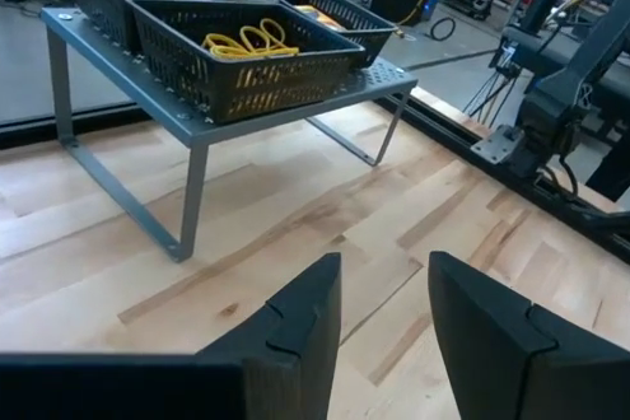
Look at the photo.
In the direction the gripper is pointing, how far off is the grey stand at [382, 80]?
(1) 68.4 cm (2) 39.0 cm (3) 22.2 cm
(2)
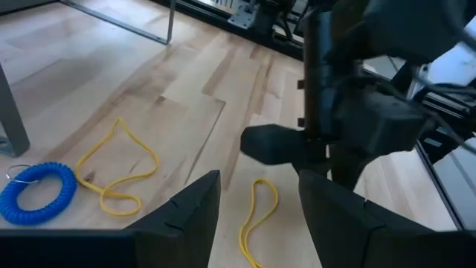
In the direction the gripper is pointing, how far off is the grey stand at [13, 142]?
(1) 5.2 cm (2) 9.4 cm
(2)
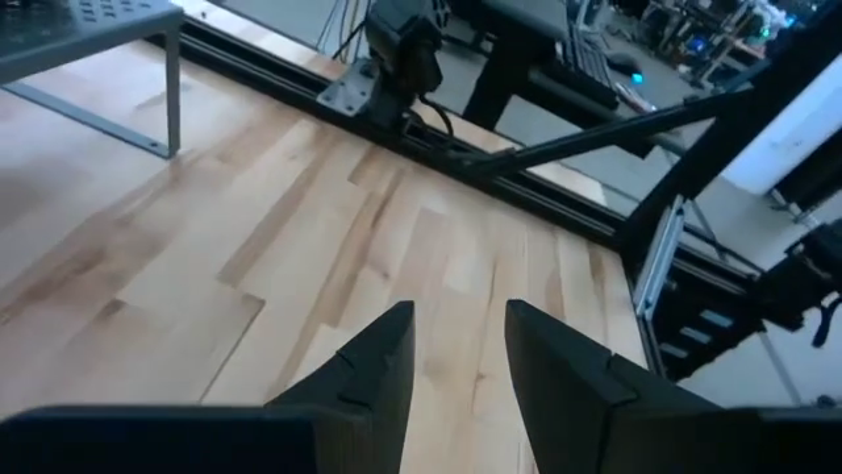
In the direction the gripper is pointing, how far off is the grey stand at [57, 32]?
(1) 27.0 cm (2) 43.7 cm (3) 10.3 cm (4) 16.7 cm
(4)
